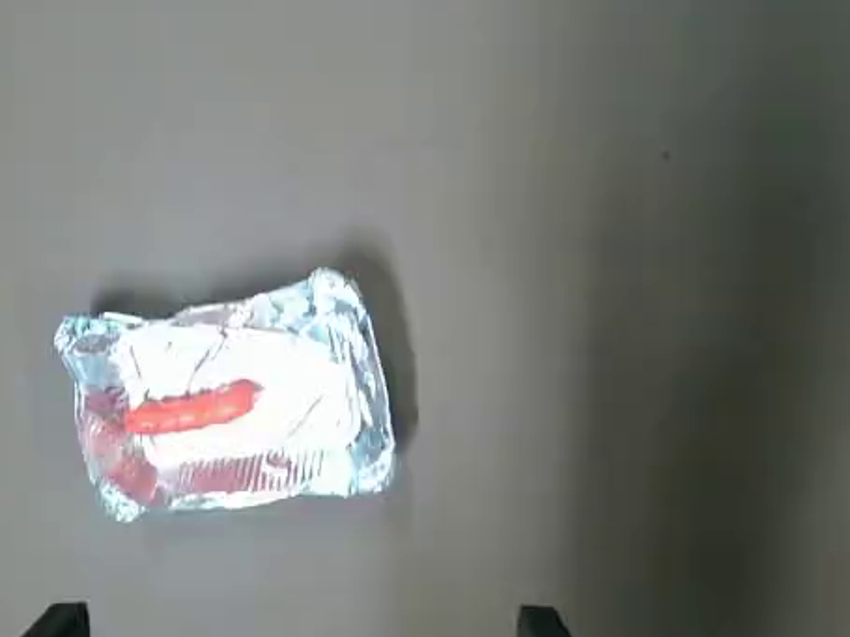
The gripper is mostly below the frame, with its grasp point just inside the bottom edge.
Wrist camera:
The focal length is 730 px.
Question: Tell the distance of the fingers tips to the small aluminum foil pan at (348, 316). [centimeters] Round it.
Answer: 35

